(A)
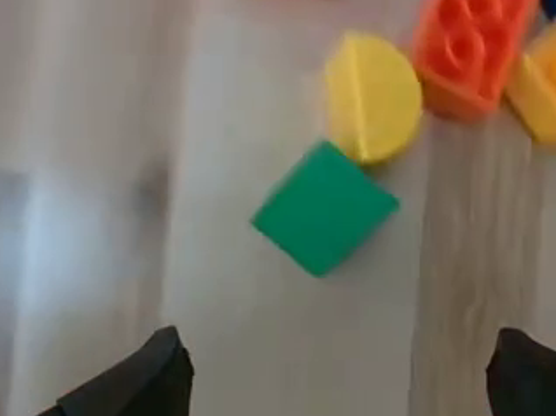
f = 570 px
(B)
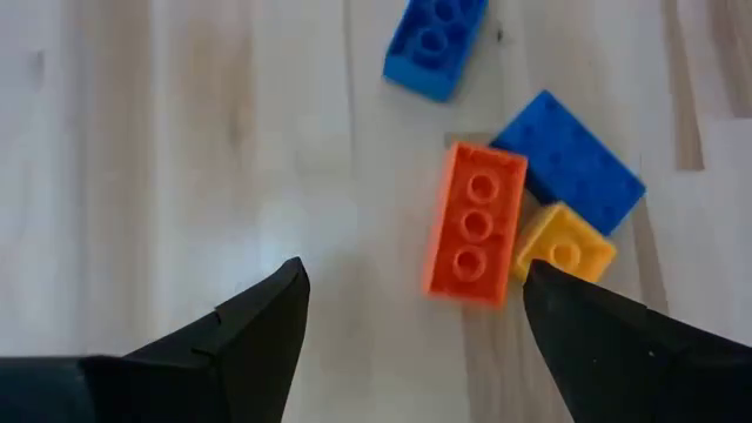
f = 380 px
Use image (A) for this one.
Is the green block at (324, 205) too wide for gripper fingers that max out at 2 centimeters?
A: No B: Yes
B

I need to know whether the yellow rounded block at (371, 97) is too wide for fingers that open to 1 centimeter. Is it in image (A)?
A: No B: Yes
B

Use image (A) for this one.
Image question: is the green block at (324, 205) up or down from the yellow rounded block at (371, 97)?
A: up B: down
B

